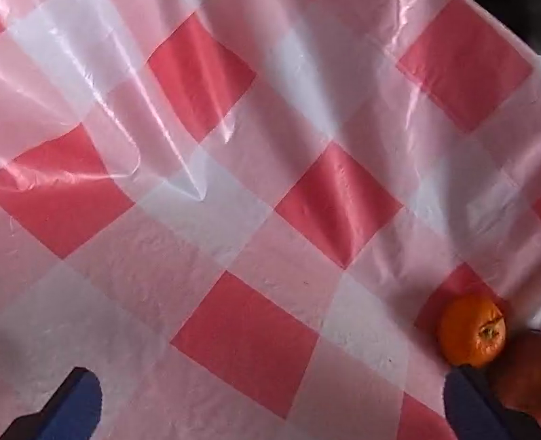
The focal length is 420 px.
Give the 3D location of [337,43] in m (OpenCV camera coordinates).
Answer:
(0.035, -0.095, 0.207)

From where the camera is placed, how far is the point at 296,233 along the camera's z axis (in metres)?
0.244

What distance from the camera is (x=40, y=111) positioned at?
6.27 inches

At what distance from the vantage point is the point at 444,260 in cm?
24.3

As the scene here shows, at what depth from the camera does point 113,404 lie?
126 mm

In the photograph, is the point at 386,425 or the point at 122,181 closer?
the point at 386,425

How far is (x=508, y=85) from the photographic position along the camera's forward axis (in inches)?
7.28

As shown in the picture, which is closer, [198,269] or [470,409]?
[470,409]

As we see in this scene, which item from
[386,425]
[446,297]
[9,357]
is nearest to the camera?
[9,357]

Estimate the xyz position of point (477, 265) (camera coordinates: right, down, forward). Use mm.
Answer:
(129, 27, 237)

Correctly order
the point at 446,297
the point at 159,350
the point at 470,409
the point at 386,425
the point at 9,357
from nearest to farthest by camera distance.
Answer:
the point at 470,409, the point at 9,357, the point at 159,350, the point at 386,425, the point at 446,297

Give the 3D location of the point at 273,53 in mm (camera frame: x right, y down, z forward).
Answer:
(1, -92, 218)

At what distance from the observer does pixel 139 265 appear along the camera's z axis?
17.8cm

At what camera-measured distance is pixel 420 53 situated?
197 millimetres

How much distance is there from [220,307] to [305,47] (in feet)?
0.467

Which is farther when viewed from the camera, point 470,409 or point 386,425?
point 386,425

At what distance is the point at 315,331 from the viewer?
202 millimetres

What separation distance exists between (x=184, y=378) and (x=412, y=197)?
6.25 inches

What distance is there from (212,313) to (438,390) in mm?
141

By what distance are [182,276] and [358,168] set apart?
0.374 feet

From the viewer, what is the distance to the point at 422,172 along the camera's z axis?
8.80 inches

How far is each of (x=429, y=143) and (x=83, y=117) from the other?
0.178 m

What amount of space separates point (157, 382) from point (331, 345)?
0.306 feet
